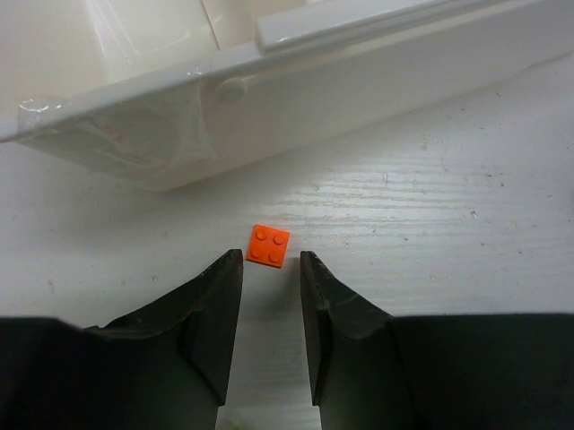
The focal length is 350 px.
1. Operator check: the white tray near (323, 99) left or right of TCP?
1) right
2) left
1) right
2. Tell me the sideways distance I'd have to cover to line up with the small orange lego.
Left: 4 millimetres.
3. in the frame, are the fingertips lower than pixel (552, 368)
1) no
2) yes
1) no
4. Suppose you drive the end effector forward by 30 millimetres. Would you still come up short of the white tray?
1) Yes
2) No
2) No
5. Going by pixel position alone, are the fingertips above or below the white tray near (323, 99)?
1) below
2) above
1) below
